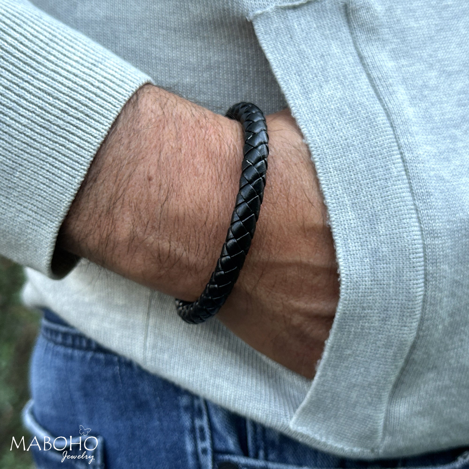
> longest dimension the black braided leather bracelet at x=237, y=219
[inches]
about 2.8 inches
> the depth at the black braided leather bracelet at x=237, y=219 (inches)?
about 8.8 inches
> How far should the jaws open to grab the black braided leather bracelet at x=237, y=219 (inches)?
about 0.3 inches
